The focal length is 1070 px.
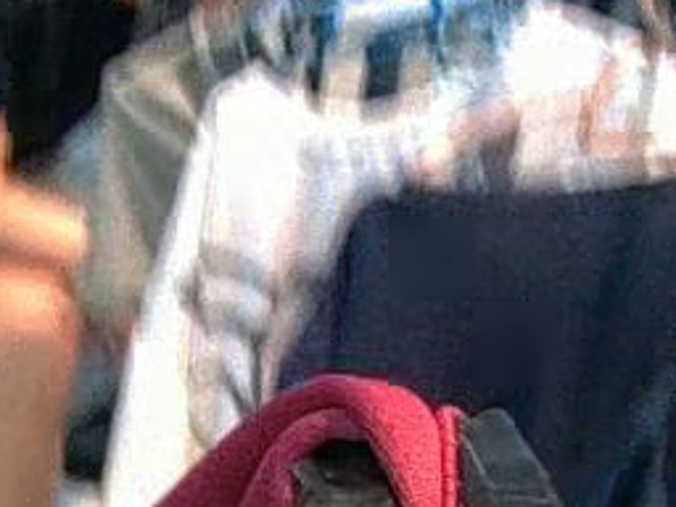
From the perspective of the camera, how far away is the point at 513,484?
0.084m

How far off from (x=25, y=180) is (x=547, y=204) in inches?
23.23

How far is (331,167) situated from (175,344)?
135 millimetres

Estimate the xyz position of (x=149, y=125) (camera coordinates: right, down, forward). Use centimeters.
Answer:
(-10.5, -7.1, 60.1)

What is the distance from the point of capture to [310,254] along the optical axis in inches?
23.86

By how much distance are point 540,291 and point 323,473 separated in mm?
502

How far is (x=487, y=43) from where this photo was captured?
62.3cm

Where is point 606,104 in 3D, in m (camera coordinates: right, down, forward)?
(0.152, -0.084, 0.619)

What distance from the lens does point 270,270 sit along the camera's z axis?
60.1 cm

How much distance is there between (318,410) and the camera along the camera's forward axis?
0.102 metres

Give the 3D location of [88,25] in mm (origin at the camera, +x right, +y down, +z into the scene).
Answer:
(-226, -207, 979)

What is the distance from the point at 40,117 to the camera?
3.197 ft

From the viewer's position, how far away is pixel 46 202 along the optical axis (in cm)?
93.0

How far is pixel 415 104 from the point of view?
1.986ft

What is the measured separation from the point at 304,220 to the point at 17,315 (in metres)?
0.372

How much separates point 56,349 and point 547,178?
1.527ft

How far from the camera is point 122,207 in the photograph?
621mm

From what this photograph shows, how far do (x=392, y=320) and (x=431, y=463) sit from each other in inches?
19.06
